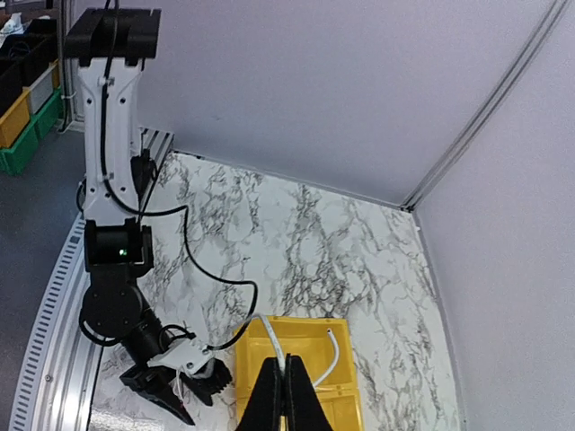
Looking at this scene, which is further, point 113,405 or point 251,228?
point 251,228

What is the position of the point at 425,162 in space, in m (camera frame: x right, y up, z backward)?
(0.419, 0.147, -0.820)

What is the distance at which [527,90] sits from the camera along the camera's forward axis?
53.5cm

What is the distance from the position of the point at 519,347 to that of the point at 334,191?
0.625 metres

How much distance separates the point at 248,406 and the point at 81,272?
0.521 m

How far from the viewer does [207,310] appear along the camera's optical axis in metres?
0.502

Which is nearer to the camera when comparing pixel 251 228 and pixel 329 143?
pixel 251 228

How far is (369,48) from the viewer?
585 mm

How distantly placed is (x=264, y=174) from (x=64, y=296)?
0.581 meters

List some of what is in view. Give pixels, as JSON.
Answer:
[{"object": "white cable", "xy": [273, 337]}]

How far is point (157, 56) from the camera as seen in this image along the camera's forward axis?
592 mm

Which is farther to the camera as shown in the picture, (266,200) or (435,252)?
(435,252)

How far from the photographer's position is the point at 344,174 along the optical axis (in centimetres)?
86.3

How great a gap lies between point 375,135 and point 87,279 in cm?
72.4

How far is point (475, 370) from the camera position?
0.533 meters

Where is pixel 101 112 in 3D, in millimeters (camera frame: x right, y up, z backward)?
(-168, 95, -249)

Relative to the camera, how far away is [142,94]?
0.663m

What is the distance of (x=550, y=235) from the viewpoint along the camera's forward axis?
0.448 m
